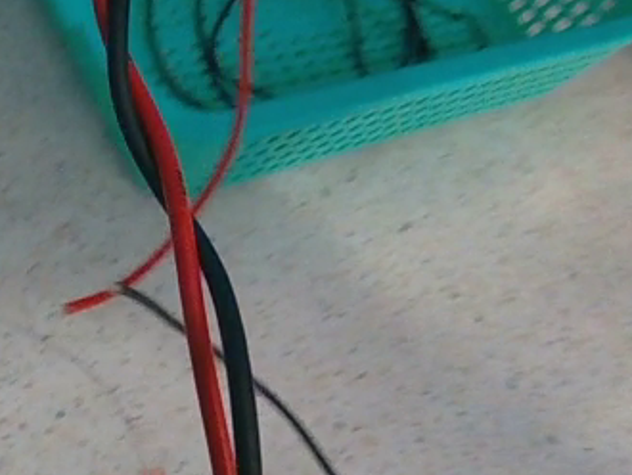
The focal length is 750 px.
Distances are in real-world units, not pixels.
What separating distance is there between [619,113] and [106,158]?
0.344 m

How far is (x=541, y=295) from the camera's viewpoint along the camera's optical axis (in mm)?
413

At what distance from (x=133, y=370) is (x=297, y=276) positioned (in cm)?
9.5

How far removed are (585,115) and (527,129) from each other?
5.2cm

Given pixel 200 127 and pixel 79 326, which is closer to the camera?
pixel 200 127

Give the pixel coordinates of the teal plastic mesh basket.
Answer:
[546,48]

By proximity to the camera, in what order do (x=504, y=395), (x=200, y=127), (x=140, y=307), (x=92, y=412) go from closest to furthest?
(x=200, y=127), (x=92, y=412), (x=140, y=307), (x=504, y=395)

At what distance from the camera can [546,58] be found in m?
0.338

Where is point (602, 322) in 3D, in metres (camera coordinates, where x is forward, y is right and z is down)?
(0.420, 0.155, 0.047)

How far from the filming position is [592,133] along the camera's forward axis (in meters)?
0.498

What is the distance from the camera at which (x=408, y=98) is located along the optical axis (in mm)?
298

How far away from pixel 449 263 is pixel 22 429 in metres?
0.230

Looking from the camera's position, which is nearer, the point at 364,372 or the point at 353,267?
the point at 364,372

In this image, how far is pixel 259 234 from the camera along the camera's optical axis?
367mm

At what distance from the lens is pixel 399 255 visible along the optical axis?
1.287ft

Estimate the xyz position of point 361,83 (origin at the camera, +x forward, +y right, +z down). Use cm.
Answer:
(28.8, 1.6, -5.7)

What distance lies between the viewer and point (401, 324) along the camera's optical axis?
37.1 cm

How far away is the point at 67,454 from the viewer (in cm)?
28.1
